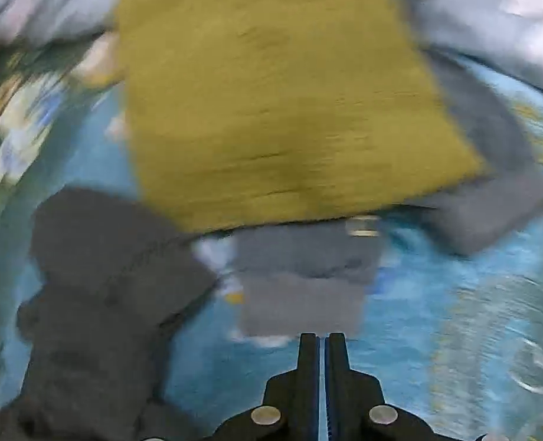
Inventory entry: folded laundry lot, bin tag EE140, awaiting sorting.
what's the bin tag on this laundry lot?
The bin tag is EE140.

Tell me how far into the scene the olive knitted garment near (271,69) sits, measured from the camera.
Roughly 10.9 inches.

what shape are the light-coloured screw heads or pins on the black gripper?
round

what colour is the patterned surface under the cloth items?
mostly blue

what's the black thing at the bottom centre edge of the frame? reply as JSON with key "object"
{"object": "gripper"}

